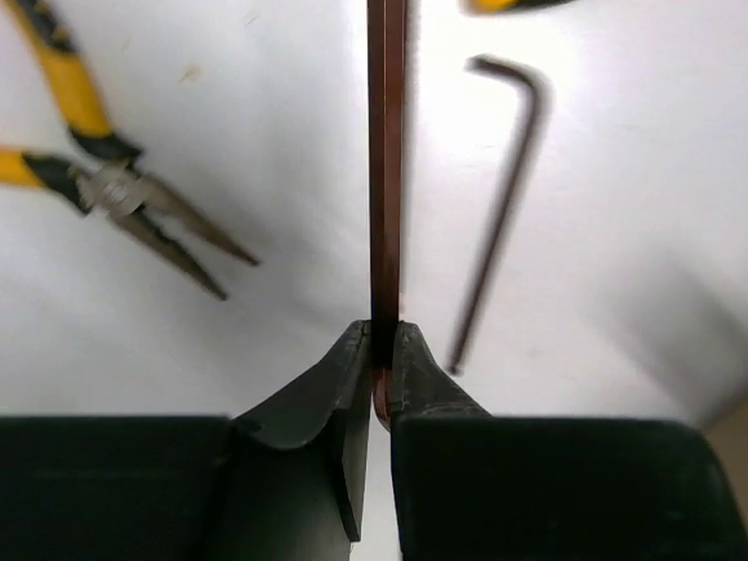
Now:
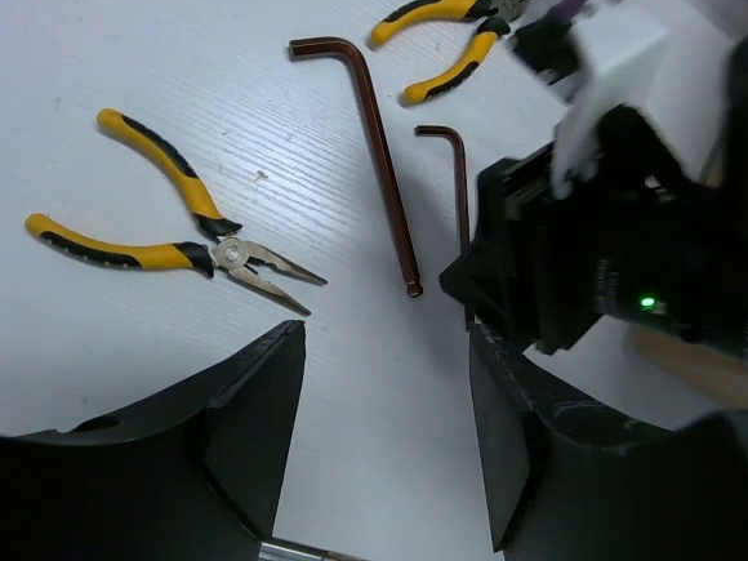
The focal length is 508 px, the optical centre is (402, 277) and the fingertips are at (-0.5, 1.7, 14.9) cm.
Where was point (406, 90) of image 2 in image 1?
out of view
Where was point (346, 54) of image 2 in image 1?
out of view
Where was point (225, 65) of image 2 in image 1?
out of view
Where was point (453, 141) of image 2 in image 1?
[530, 94]
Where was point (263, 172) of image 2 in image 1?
[197, 67]
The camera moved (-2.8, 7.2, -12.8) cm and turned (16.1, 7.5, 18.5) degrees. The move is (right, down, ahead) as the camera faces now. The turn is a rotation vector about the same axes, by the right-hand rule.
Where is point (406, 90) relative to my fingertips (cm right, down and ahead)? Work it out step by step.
Same point in image 1: out of view, so can't triangulate
Depth ≈ 33.6 cm
Right of the camera = (x - centre x) · depth / focal length = (406 - 402) · 33.6 / 508 = 0.3 cm
Down from the camera = (y - centre y) · depth / focal length = (90 - 277) · 33.6 / 508 = -12.4 cm
From the fingertips = (right, down, depth) - fingertips = (0.3, -12.4, 33.6) - (-0.5, 1.7, 14.9) = (0.8, -14.1, 18.7) cm
If I closed now, would that point be between the fingertips? no
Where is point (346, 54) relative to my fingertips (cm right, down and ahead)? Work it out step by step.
Same point in image 1: out of view, so can't triangulate
Depth ≈ 32.5 cm
Right of the camera = (x - centre x) · depth / focal length = (346 - 402) · 32.5 / 508 = -3.6 cm
Down from the camera = (y - centre y) · depth / focal length = (54 - 277) · 32.5 / 508 = -14.3 cm
From the fingertips = (right, down, depth) - fingertips = (-3.6, -14.3, 32.5) - (-0.5, 1.7, 14.9) = (-3.1, -16.0, 17.6) cm
If I closed now, would that point be between the fingertips? no
